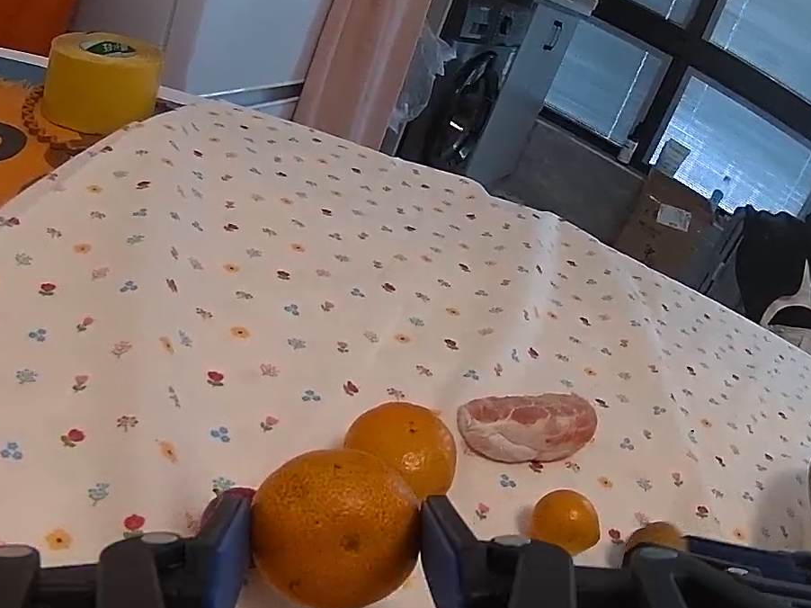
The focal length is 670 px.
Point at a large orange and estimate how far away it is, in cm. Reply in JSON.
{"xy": [337, 530], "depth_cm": 14.1}
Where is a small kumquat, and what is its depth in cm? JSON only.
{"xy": [566, 521], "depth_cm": 22.8}
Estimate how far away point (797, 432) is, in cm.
38.7
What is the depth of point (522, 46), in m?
1.975
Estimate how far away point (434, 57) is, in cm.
137.8
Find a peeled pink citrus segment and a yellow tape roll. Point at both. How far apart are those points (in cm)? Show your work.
Peeled pink citrus segment: pixel (528, 426), depth ≈ 26.2 cm
Yellow tape roll: pixel (101, 80), depth ≈ 37.9 cm
Difference in the image plane ≈ 30.2 cm
Depth difference = 37.9 − 26.2 = 11.7 cm
Total distance = √(difference in the image plane² + depth difference²) = √(30.2² + 11.7²) = 32.4 cm
